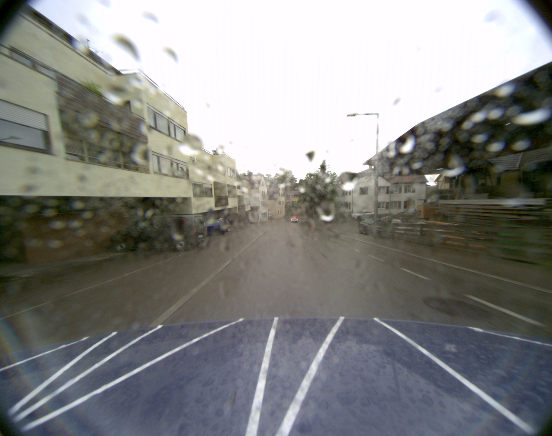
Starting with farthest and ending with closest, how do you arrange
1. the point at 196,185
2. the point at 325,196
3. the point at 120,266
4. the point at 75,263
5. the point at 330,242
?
the point at 325,196 > the point at 196,185 > the point at 330,242 > the point at 75,263 > the point at 120,266

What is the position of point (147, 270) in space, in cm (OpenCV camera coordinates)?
(-440, 169, 659)

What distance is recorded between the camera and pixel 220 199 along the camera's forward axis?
2121cm

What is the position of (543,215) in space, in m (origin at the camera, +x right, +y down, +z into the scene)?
(11.22, -0.20, 8.15)

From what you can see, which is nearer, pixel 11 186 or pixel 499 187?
pixel 11 186

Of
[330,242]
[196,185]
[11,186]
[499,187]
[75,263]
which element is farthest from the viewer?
[499,187]

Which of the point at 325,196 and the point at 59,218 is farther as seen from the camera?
the point at 325,196

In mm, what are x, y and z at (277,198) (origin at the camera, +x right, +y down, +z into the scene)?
(138, -7087, 63125)

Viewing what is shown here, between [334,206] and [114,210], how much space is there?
29.5m

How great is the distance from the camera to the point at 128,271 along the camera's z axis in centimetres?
655

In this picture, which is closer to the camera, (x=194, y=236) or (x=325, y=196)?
(x=194, y=236)

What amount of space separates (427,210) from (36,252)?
80.1 feet

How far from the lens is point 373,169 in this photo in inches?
1277

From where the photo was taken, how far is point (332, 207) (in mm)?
32941

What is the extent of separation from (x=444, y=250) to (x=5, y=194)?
14.6m

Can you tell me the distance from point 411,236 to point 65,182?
15.2 meters

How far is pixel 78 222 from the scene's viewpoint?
8834mm

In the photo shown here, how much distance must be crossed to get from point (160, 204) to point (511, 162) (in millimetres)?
35207

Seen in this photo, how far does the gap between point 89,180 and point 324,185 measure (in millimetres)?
35127

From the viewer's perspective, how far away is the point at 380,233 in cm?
1281

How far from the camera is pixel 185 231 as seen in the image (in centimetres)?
951

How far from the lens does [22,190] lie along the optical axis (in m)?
5.78

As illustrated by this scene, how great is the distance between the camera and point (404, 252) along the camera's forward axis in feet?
27.8
